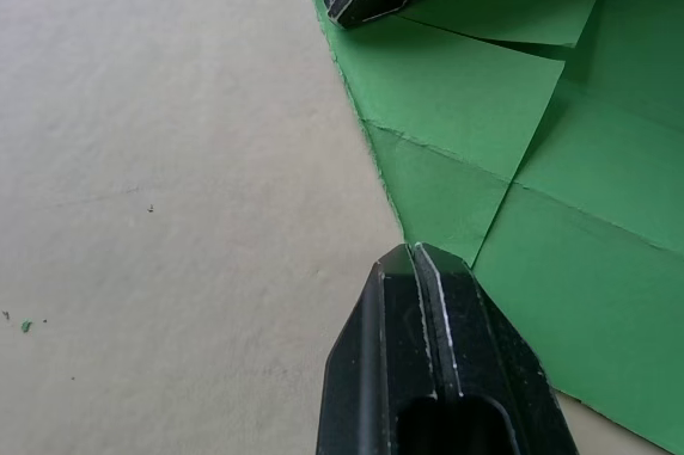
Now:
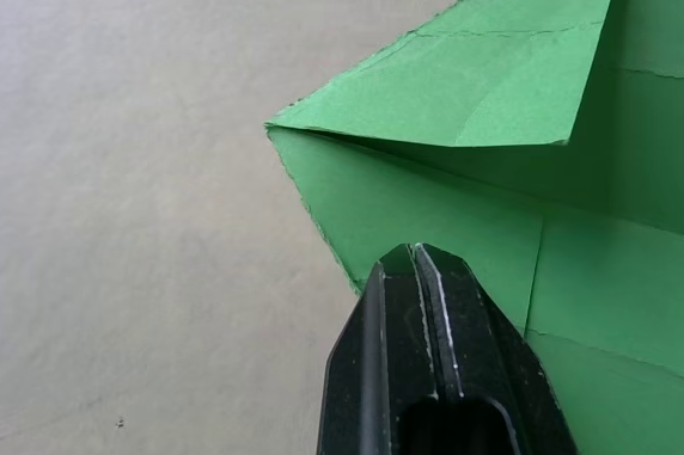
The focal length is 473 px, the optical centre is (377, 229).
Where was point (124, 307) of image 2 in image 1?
[166, 124]
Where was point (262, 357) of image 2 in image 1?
[277, 180]
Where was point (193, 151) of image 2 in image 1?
[240, 1]
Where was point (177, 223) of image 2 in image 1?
[218, 61]
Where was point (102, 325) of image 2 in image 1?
[146, 135]
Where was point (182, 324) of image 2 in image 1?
[212, 143]
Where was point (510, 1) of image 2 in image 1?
out of view
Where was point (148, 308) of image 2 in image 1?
[186, 127]
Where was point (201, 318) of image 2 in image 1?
[229, 141]
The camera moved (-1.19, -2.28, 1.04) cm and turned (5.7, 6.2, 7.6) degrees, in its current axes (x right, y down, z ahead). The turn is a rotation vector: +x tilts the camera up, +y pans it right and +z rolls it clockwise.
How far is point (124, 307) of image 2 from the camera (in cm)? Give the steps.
Match in image 1: (166, 124)
Lens distortion: small
With the camera's turn undone = (166, 124) rotated by (-5.7, -6.2, -7.6) degrees = (95, 201)
Parallax in y = 201 - 307 = -106 px
Pixels from centre = 201 - 229 = -28 px
Depth = (focal length * move down - pixels from centre * move ahead) / parallax = (473 * (-2.28) - (-28) * 1.04) / (-106) = (-1078.44 - (-29.12)) / (-106) = -1049.32 / (-106) = 9.9 cm
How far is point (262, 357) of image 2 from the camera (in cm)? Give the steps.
Match in image 1: (277, 180)
Lens distortion: small
With the camera's turn undone = (277, 180) rotated by (-5.7, -6.2, -7.6) degrees = (220, 244)
Parallax in y = 244 - 357 = -113 px
Pixels from centre = 244 - 229 = 15 px
Depth = (focal length * move down - pixels from centre * move ahead) / parallax = (473 * (-2.28) - 15 * 1.04) / (-113) = (-1078.44 - 15.6) / (-113) = -1094.04 / (-113) = 9.7 cm
